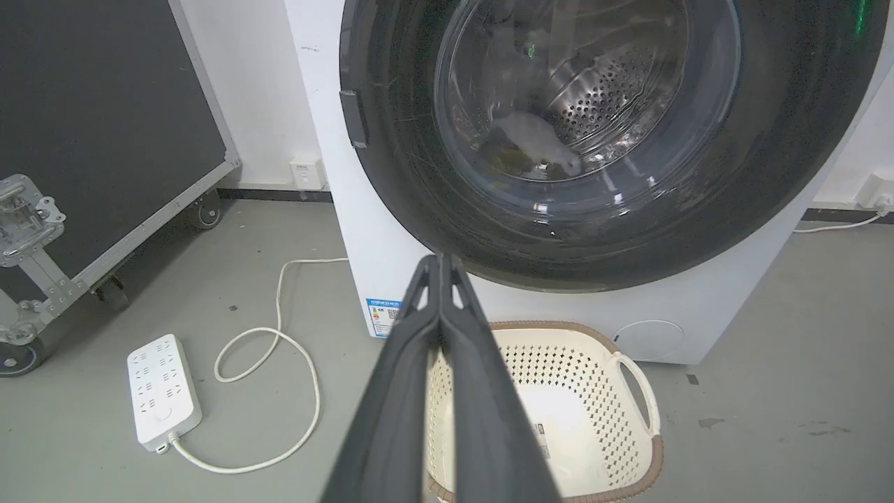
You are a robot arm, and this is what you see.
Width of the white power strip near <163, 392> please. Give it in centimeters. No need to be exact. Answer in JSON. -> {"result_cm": 11}
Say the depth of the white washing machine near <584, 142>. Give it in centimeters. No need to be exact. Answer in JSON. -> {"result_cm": 42}
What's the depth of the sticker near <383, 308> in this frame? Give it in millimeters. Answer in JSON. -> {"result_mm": 615}
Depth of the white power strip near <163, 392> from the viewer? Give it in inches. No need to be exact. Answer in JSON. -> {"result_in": 24}
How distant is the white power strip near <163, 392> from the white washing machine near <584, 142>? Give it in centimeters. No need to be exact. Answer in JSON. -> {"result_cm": 82}
